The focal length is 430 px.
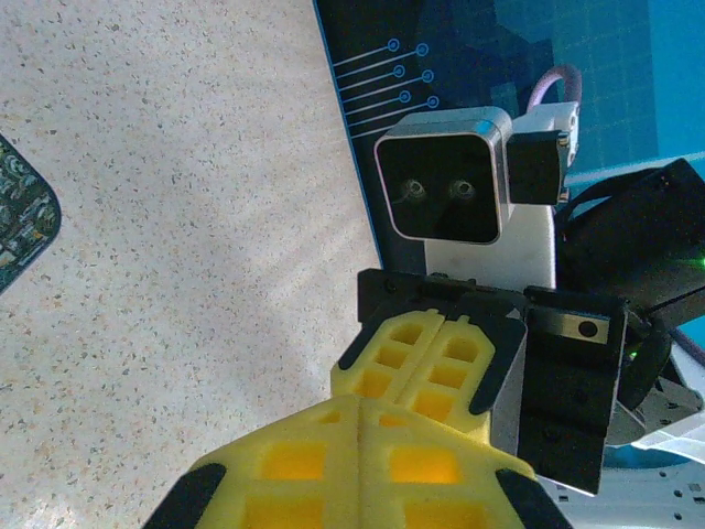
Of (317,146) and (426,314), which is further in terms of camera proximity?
(317,146)

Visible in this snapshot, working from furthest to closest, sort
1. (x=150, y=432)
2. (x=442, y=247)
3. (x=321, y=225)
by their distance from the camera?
1. (x=321, y=225)
2. (x=150, y=432)
3. (x=442, y=247)

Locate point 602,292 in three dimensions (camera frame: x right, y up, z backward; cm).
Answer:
(11.7, -1.3, -19.9)

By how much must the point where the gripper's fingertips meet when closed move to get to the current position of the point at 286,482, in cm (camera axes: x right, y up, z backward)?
(-1.0, 0.4, 3.4)

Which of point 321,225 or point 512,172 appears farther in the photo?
point 321,225

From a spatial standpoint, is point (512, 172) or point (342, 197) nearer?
point (512, 172)

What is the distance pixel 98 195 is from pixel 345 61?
0.510 meters

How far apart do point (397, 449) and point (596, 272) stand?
0.561ft

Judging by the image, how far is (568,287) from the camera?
8.29 inches

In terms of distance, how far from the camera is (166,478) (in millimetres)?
247

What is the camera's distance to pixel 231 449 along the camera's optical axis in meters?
0.068

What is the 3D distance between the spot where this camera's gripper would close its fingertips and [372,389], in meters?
0.034

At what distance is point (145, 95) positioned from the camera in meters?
0.278

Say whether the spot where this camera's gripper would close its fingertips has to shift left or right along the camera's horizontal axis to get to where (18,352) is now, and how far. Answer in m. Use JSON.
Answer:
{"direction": "left", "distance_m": 0.147}

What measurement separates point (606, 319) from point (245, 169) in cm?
30.9

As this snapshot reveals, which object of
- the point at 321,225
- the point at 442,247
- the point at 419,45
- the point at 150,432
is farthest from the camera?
the point at 419,45

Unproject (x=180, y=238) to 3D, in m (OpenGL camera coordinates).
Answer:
(-0.116, 0.017, -0.288)

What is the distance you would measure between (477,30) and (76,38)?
515 millimetres

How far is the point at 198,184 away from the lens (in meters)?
0.313

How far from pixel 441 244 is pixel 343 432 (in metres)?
0.111

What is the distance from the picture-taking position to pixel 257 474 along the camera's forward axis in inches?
2.57

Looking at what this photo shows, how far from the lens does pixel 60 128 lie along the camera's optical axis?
219 millimetres

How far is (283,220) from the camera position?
0.424 metres

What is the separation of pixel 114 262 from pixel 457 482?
0.230 meters

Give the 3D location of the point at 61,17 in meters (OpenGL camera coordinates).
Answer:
(-0.157, 0.133, -0.229)

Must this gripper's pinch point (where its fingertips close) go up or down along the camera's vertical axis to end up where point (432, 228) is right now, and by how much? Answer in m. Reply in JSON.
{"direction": "up", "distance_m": 0.047}

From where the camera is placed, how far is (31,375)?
0.619ft
